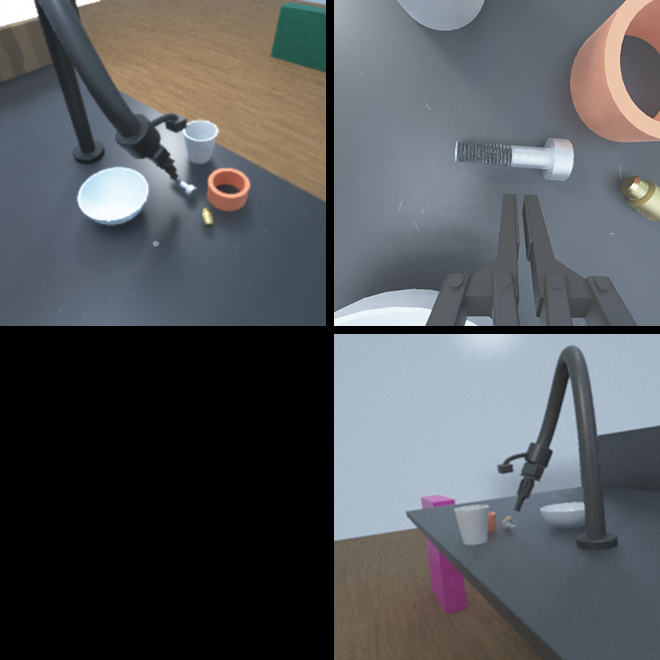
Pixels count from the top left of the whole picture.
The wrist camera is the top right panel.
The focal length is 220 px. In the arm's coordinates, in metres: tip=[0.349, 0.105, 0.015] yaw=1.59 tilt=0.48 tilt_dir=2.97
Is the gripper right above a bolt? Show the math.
Bolt: at (523, 156)
Where the gripper would land: (505, 184)
Error right in the picture ~ 0.008 m
Error up in the picture ~ 0.023 m
Picture right, in the arm's axes = (cos(yaw), sin(yaw)) = (cos(1.59), sin(1.59)) = (-0.019, 1.000)
Picture up, in the arm's axes = (-sin(yaw), cos(yaw)) = (-1.000, -0.019)
Move = error right * picture right + error up * picture up = 0.008 * (-0.019, 1.000) + 0.023 * (-1.000, -0.019) = (-0.023, 0.008) m
New position = tip + move = (0.349, 0.105) + (-0.023, 0.008) = (0.326, 0.113) m
Distance to move = sqrt((-0.023)**2 + 0.008**2) = 0.024 m
Lined up (within 0.02 m)? 0.024 >= 0.02, so no
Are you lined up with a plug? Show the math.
Plug: at (648, 199)
Where the gripper would land: (505, 184)
Error right in the picture ~ 0.104 m
Error up in the picture ~ -0.006 m
Picture right, in the arm's axes = (cos(yaw), sin(yaw)) = (cos(1.59), sin(1.59)) = (-0.019, 1.000)
Picture up, in the arm's axes = (-sin(yaw), cos(yaw)) = (-1.000, -0.019)
Move = error right * picture right + error up * picture up = 0.104 * (-0.019, 1.000) + (-0.006) * (-1.000, -0.019) = (0.004, 0.104) m
New position = tip + move = (0.349, 0.105) + (0.004, 0.104) = (0.353, 0.209) m
Distance to move = sqrt(0.004**2 + 0.104**2) = 0.104 m
Lined up (within 0.02 m)? 0.104 >= 0.02, so no
